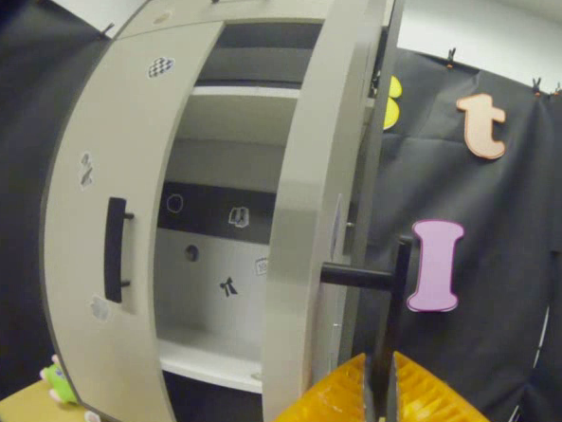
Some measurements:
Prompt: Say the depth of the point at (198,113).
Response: 0.493 m

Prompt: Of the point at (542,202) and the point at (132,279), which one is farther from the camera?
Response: The point at (542,202)

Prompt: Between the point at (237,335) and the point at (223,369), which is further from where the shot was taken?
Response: The point at (237,335)

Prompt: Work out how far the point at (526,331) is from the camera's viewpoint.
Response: 0.675 m

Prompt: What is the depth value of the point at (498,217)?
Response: 0.750 m

